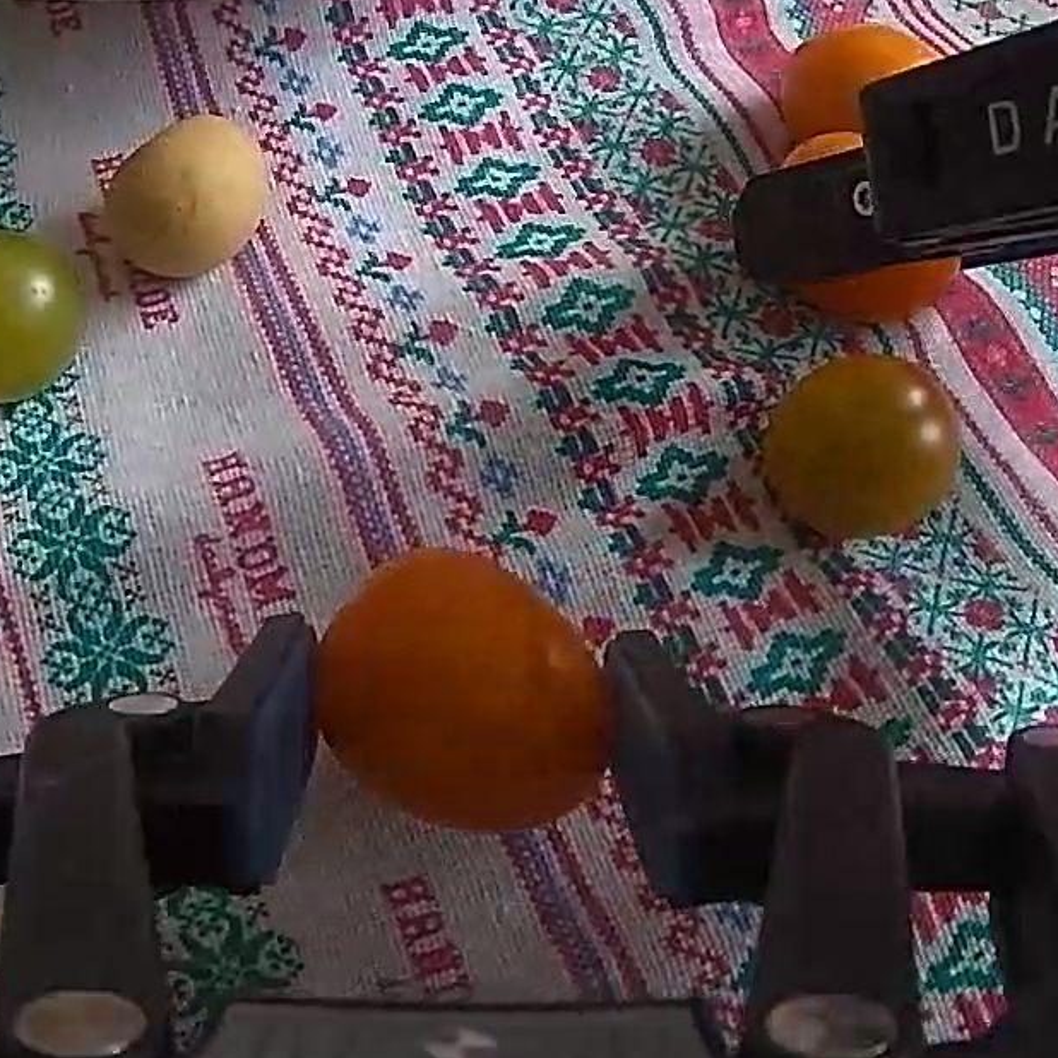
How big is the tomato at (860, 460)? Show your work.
Actual size ≈ 2.8 cm
Edges: (860, 355), (860, 536)
Size in pixels = 536 - 355 = 181 px
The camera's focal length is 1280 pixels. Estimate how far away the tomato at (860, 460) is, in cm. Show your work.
Depth = focal length · actual size / size in pixels = 1280 · 2.8 / 181 = 19.8 cm
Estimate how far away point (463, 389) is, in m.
0.202
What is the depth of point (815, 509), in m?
0.188
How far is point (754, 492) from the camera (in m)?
0.199
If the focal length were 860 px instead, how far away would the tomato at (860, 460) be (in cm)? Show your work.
Depth = focal length · actual size / size in pixels = 860 · 2.8 / 181 = 13.3 cm
